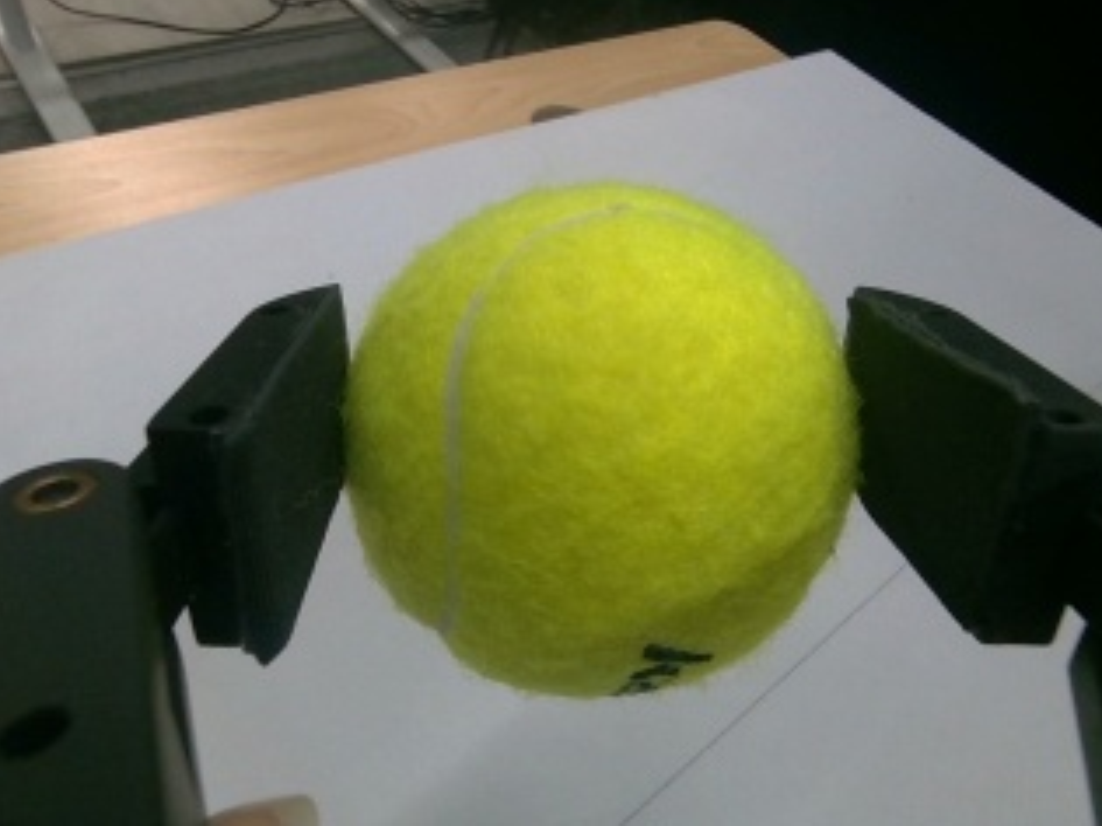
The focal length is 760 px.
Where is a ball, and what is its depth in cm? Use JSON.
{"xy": [599, 435], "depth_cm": 8.0}
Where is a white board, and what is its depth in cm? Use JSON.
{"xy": [886, 197], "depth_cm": 46.2}
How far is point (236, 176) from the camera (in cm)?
39.2
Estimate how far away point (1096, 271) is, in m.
0.460
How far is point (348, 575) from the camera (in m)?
0.240
